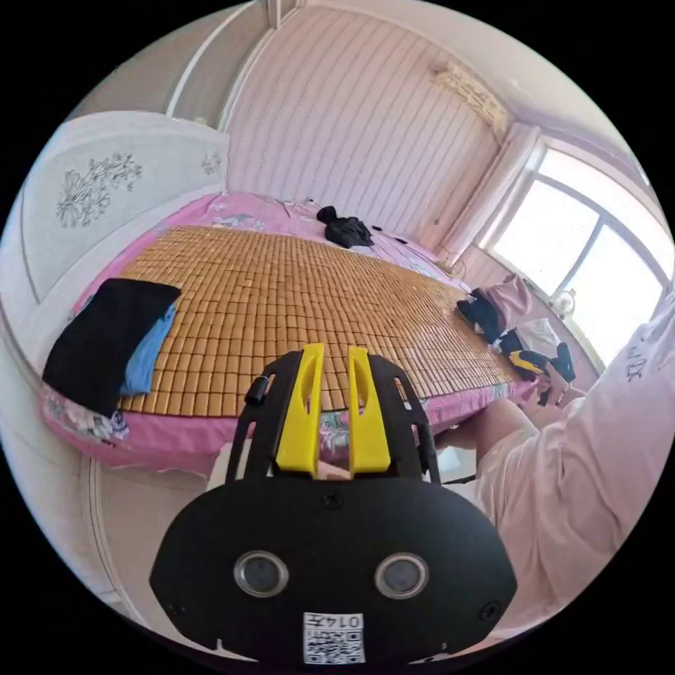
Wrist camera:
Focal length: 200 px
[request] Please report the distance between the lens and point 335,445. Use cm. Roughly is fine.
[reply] 37 centimetres
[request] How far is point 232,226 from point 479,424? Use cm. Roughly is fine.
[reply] 151 centimetres
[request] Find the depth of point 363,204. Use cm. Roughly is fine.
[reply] 207 centimetres
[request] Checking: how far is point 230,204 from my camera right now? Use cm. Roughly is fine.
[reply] 119 centimetres
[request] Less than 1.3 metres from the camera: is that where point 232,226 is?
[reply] yes
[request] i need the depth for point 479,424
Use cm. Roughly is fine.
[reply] 61 centimetres
